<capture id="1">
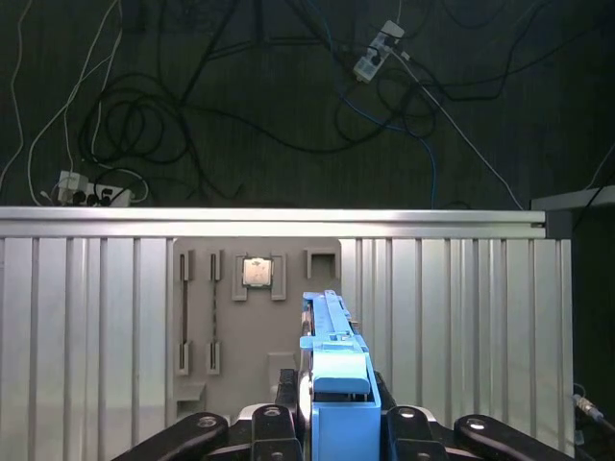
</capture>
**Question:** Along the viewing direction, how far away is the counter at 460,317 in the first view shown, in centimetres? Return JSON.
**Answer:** {"value_cm": 50.2}

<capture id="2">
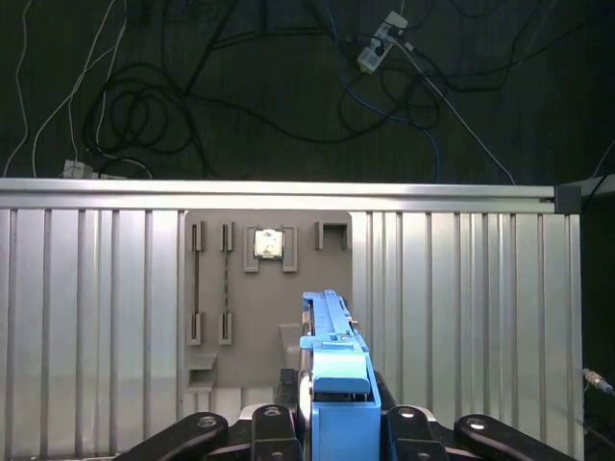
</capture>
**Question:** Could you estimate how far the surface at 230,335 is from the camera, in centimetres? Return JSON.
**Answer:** {"value_cm": 44.9}

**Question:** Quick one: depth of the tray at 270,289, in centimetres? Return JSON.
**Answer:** {"value_cm": 47.0}

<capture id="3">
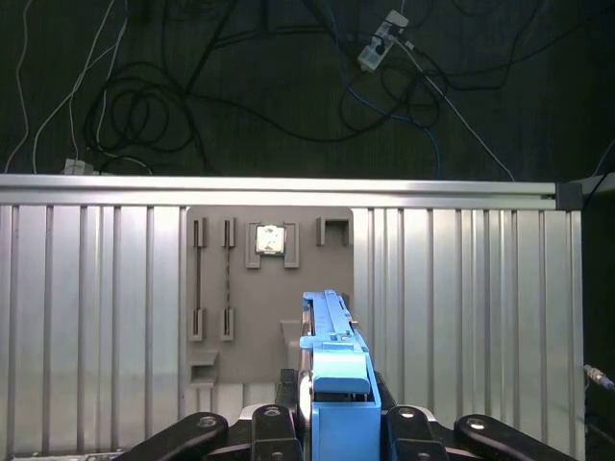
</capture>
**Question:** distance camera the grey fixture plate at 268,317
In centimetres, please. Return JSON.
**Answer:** {"value_cm": 47.0}

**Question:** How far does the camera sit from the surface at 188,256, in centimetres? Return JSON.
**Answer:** {"value_cm": 46.4}

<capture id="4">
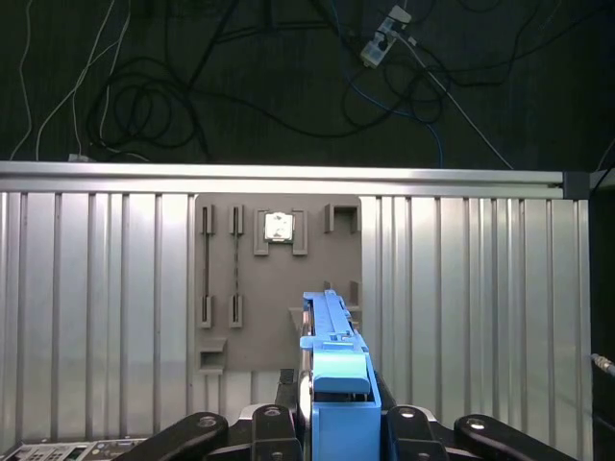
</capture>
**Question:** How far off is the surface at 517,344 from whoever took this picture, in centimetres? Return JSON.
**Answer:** {"value_cm": 50.4}

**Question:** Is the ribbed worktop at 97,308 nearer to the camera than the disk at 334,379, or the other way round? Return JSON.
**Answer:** {"value": "disk"}

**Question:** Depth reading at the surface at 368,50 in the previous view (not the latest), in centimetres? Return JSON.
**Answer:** {"value_cm": 135.5}

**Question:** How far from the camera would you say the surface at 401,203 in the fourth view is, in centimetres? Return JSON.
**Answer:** {"value_cm": 49.9}

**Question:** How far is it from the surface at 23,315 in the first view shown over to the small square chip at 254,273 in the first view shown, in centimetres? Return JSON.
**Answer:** {"value_cm": 28.4}

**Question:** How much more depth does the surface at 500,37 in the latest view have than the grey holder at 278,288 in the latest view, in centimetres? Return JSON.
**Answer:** {"value_cm": 92.8}

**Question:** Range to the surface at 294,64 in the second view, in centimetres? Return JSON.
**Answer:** {"value_cm": 133.6}

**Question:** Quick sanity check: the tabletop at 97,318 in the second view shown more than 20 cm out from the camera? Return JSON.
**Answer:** {"value": true}

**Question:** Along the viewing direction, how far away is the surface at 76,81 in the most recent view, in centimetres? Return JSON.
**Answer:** {"value_cm": 127.9}

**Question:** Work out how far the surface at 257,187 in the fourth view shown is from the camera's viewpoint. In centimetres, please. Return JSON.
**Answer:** {"value_cm": 48.1}

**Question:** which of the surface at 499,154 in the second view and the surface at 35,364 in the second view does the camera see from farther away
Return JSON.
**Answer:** {"value": "surface at 499,154 in the second view"}

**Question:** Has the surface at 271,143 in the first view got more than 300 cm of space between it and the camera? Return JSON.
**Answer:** {"value": false}

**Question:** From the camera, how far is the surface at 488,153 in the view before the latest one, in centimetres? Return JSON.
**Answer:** {"value_cm": 138.9}

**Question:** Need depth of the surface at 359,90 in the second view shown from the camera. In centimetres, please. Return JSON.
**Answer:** {"value_cm": 135.6}

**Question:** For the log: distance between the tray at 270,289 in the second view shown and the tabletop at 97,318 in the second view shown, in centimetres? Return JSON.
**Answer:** {"value_cm": 21.4}

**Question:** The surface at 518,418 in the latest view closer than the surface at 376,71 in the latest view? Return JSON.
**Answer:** {"value": true}

